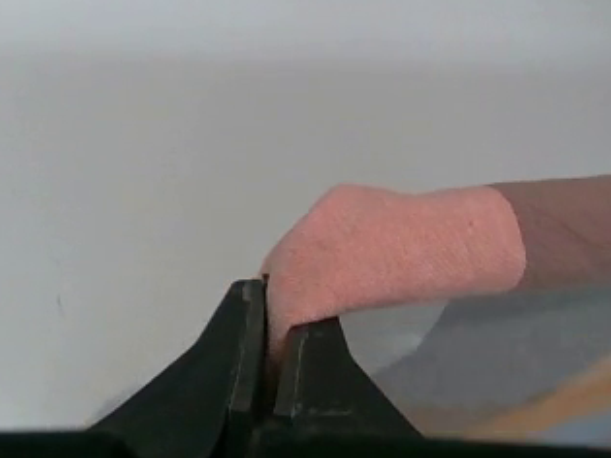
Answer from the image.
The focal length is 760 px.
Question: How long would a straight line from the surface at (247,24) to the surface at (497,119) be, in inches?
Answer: The distance is about 10.7 inches.

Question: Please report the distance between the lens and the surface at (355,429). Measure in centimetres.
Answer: Estimated at 8.0 centimetres.

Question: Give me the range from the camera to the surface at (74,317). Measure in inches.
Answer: Roughly 21.2 inches.

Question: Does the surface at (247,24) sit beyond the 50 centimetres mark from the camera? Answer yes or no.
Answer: Yes.

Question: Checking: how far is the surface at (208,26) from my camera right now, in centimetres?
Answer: The surface at (208,26) sits about 67.3 centimetres away.

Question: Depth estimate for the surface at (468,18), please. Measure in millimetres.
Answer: Its depth is about 807 millimetres.

